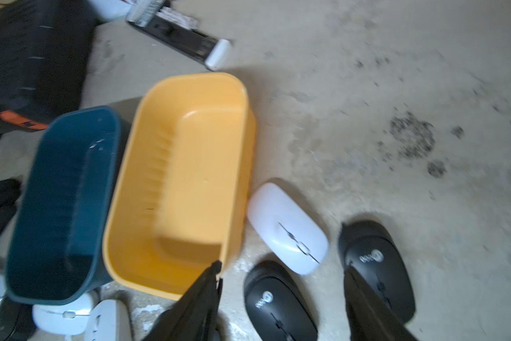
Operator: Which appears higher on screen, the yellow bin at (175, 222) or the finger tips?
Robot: the yellow bin at (175, 222)
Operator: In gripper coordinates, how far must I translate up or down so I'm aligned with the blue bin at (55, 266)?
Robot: 17.9 cm down
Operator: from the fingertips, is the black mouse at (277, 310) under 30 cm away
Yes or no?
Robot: yes
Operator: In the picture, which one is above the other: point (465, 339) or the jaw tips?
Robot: the jaw tips
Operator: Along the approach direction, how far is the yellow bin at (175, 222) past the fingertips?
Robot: ~15.6 cm
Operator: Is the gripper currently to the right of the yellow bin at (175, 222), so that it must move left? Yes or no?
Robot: yes
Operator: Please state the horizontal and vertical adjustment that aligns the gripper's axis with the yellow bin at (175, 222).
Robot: 15.0 cm left and 10.8 cm down
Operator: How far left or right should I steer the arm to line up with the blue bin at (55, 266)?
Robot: 34.9 cm left
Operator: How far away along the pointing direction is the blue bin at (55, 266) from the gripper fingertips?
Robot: ~14.2 cm
